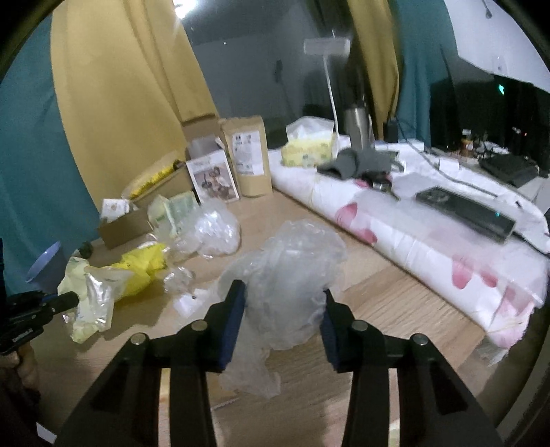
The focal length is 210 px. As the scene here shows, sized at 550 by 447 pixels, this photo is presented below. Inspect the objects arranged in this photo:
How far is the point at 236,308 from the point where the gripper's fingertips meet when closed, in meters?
0.039

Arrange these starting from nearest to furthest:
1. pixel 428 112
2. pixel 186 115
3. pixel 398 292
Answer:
pixel 398 292 → pixel 186 115 → pixel 428 112

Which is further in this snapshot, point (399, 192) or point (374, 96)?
point (374, 96)

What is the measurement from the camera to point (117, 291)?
5.48 inches

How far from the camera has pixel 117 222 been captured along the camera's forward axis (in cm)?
39.2

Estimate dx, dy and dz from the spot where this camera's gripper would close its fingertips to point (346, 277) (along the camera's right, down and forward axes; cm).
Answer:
(8.0, 2.0, 10.6)

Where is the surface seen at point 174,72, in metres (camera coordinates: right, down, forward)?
(-0.238, -0.360, 0.337)

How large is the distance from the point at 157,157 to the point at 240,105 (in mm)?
361

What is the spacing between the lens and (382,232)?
0.238 metres

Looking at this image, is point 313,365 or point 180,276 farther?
point 180,276

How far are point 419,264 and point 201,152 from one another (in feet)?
1.541

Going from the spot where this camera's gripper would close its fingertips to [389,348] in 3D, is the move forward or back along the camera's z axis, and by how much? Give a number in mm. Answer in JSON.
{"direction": "back", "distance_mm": 65}

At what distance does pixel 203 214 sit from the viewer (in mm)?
298

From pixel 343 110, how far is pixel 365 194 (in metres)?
0.357

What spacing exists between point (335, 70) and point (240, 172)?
1.699 ft

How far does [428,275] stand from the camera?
0.603ft

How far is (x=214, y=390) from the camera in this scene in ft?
0.478

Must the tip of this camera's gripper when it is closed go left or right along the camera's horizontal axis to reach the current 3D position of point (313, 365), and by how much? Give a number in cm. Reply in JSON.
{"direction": "right", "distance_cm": 3.0}

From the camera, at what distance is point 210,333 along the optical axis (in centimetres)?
7.3

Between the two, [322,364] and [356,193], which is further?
[356,193]

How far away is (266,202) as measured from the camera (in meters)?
0.448

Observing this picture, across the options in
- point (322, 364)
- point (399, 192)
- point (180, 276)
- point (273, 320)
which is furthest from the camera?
point (399, 192)

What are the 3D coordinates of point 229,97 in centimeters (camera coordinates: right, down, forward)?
(-16.8, -46.0, 61.4)

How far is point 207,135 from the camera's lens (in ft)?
1.514

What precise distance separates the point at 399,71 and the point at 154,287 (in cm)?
82.5

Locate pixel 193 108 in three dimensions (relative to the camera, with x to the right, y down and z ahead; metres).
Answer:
(-0.204, -0.290, 0.413)

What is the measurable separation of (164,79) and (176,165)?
0.239m
